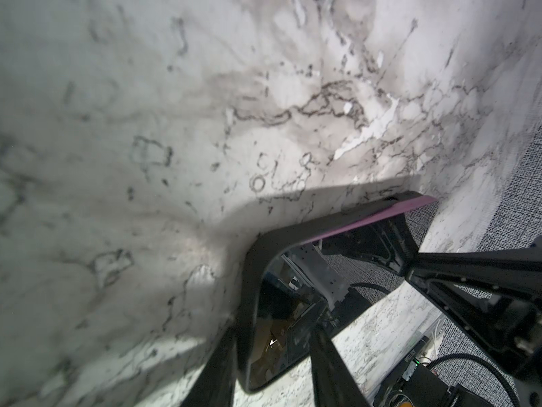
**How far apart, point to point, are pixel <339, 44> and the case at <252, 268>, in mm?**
The distance from pixel <339, 44> to the case at <252, 268> is 78 mm.

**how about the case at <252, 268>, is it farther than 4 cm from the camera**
Yes.

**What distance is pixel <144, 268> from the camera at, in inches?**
Pixel <144, 268> is at a depth of 2.5 in.

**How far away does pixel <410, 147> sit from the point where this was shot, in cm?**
Pixel <410, 147> appears at a camera distance of 13.6 cm.

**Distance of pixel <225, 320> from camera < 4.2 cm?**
No.

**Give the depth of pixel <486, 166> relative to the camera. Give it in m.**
Relative to the camera, pixel <486, 166> sits at a depth of 0.283 m.

